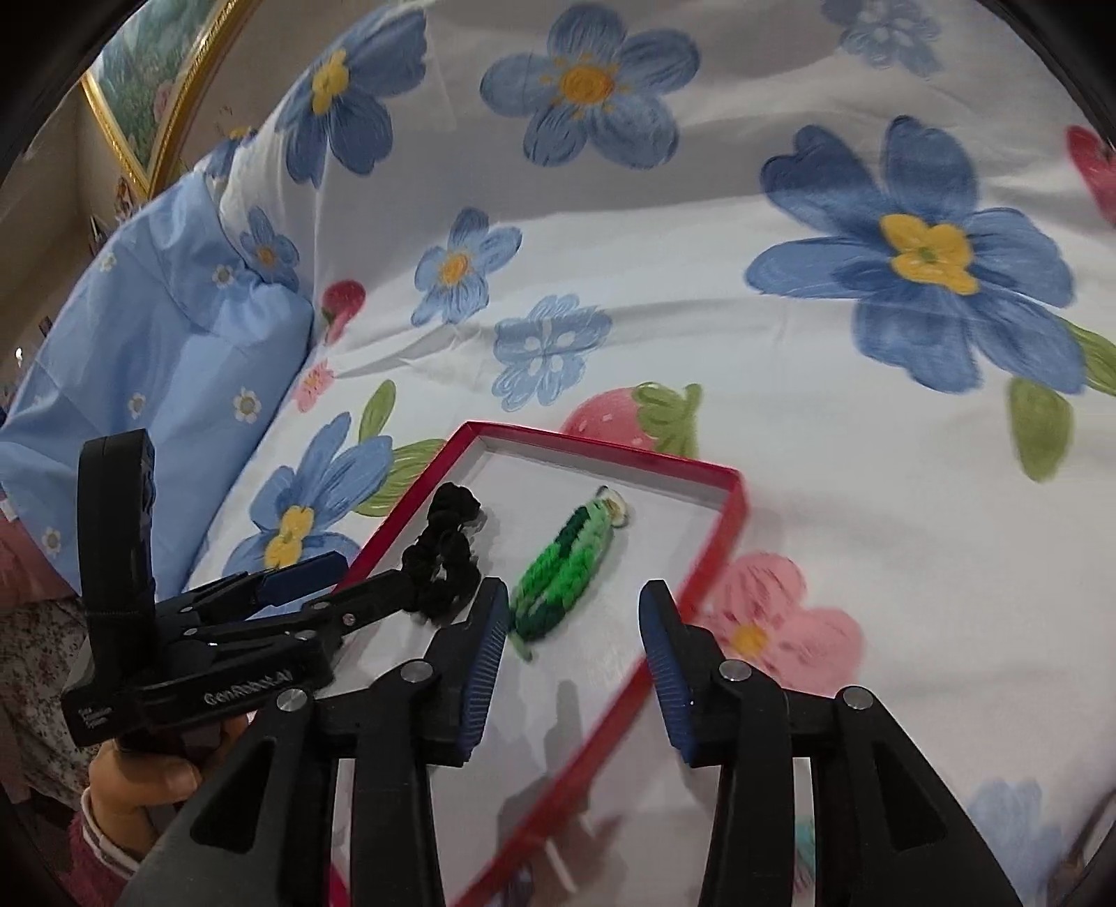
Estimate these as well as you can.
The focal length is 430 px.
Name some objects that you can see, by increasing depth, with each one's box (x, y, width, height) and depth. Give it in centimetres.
- red and white box: [320, 422, 428, 485], 16.8 cm
- green braided bracelet: [508, 486, 119, 175], 20.4 cm
- blue floral fabric: [492, 294, 120, 118], 32.8 cm
- blue floral fabric: [224, 413, 168, 162], 38.1 cm
- blue floral fabric: [411, 208, 111, 119], 39.4 cm
- blue floral fabric: [240, 207, 59, 85], 49.7 cm

